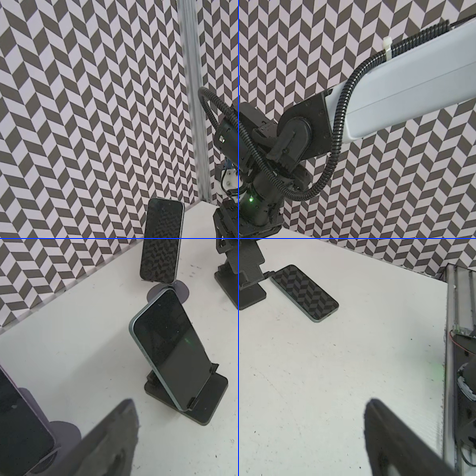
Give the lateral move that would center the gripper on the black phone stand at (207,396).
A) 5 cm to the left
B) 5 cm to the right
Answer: A
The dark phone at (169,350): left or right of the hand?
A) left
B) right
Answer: A
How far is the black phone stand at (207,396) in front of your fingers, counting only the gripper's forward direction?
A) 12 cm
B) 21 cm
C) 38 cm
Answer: B
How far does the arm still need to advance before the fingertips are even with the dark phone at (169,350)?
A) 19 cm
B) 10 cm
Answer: A
